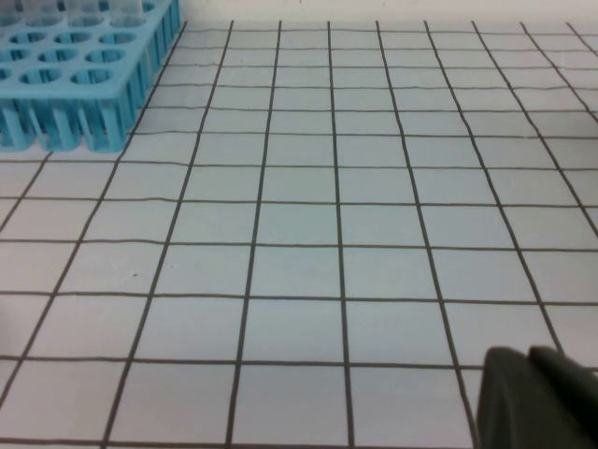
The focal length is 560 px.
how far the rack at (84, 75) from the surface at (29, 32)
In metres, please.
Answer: 0.089 metres
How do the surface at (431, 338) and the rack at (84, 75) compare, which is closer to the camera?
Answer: the surface at (431, 338)
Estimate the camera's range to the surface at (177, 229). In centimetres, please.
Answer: 31.3 centimetres
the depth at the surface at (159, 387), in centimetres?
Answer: 23.7 centimetres
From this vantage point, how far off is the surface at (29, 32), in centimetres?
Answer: 41.3 centimetres
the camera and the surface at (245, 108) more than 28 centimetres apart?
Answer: yep
